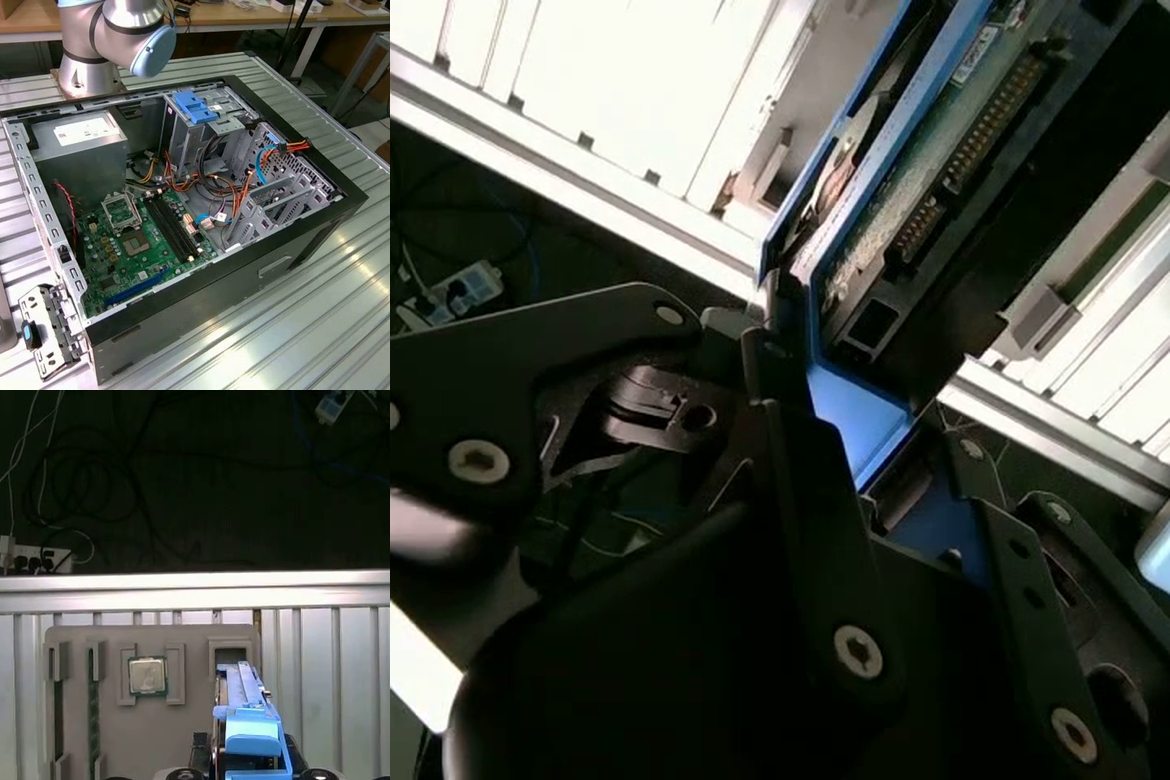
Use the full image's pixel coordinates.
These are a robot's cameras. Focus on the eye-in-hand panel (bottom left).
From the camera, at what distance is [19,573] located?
4.022 ft

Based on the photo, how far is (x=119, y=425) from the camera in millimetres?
1255

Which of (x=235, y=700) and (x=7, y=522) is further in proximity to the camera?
(x=7, y=522)

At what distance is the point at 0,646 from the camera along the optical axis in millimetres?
388

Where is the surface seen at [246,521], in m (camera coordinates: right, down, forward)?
(0.167, -0.205, 1.216)

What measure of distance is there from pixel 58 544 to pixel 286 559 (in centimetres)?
73.1

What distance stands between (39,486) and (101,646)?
3.488 ft

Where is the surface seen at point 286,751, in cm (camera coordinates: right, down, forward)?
(3.1, 5.7, 12.5)

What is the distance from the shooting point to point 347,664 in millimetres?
369

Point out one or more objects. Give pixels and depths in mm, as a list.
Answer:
- disk [242,697]: 173 mm
- grey holder [158,751]: 367 mm

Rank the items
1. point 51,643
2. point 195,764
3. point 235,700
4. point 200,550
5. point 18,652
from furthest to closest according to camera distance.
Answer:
point 200,550, point 18,652, point 51,643, point 235,700, point 195,764

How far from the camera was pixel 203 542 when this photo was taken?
1220 mm

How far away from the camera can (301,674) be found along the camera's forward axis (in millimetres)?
372

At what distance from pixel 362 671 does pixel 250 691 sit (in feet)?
0.786

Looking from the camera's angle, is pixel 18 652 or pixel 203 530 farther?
pixel 203 530

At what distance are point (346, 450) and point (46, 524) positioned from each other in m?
0.995

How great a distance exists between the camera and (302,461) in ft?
3.981

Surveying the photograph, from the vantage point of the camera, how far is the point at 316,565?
1198 millimetres
